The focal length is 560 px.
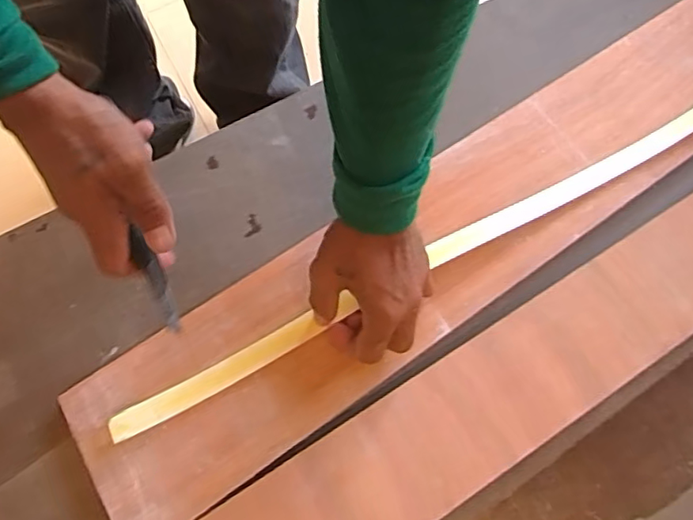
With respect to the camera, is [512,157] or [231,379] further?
[512,157]

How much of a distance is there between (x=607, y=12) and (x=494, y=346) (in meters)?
0.433

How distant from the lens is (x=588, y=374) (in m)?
0.506

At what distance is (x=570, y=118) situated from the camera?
1.904 ft

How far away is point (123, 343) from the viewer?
53.3 centimetres

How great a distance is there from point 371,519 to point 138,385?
221mm

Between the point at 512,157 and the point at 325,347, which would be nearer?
the point at 325,347

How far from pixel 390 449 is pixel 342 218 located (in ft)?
0.660

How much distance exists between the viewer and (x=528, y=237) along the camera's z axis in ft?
1.777

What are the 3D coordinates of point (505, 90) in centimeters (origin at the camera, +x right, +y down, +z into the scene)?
(19.3, -20.8, 65.5)

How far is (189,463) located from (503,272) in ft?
1.059

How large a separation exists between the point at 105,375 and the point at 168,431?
0.252 ft

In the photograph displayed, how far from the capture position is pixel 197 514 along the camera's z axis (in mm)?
486

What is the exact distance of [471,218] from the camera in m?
0.552

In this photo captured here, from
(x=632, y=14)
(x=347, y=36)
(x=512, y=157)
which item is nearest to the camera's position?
(x=347, y=36)

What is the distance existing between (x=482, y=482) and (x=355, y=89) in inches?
13.25

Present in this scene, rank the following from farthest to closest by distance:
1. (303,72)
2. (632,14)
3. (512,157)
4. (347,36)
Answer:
(303,72) → (632,14) → (512,157) → (347,36)

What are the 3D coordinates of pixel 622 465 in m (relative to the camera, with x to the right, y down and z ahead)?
(0.237, 0.170, 0.514)

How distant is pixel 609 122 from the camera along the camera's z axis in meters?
0.580

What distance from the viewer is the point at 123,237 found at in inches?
15.60

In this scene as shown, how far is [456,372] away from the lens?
20.39 inches

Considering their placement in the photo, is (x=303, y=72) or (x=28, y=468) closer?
(x=28, y=468)

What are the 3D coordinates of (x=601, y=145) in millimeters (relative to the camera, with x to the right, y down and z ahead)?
(266, -123, 571)
